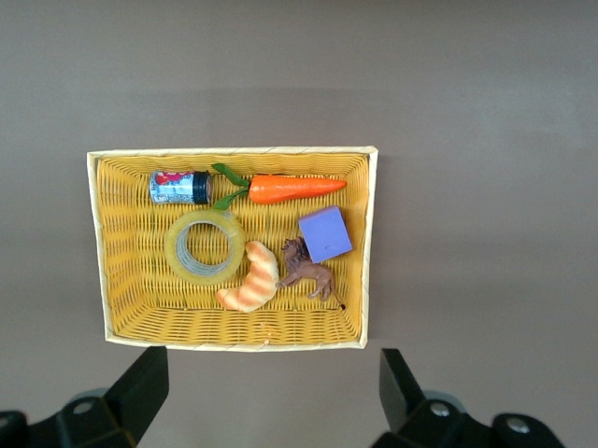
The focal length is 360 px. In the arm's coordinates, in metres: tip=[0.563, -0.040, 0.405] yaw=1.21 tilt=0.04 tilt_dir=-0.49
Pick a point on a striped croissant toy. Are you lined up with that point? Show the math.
Striped croissant toy: at (258, 288)
Where the gripper would land: (293, 224)
Offset right in the image: about -0.052 m
Offset up in the image: about -0.090 m
Image right, in the arm's axes = (cos(yaw), sin(yaw)) = (cos(1.21), sin(1.21)) = (0.353, 0.936)
Image up, in the arm's axes = (-sin(yaw), cos(yaw)) = (-0.936, 0.353)
Move = offset right * image right + offset up * image up = -0.052 * (0.353, 0.936) + (-0.090) * (-0.936, 0.353) = (0.066, -0.080) m
Goal = tip + move = (0.563, -0.040) + (0.066, -0.080) = (0.629, -0.120) m
Length of the move = sqrt(0.066^2 + (-0.080)^2) = 0.104 m
Lined up (within 0.02 m)? 0.104 >= 0.02, so no
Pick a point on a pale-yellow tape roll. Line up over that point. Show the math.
Pale-yellow tape roll: at (202, 274)
Where the gripper would land: (293, 224)
Offset right in the image: about -0.132 m
Offset up in the image: about -0.066 m
Image right, in the arm's axes = (cos(yaw), sin(yaw)) = (cos(1.21), sin(1.21)) = (0.353, 0.936)
Image up, in the arm's axes = (-sin(yaw), cos(yaw)) = (-0.936, 0.353)
Move = offset right * image right + offset up * image up = -0.132 * (0.353, 0.936) + (-0.066) * (-0.936, 0.353) = (0.015, -0.147) m
Goal = tip + move = (0.563, -0.040) + (0.015, -0.147) = (0.578, -0.187) m
Length of the move = sqrt(0.015^2 + (-0.147)^2) = 0.148 m
Lined up to begin with (within 0.02 m)? 0.148 >= 0.02, so no
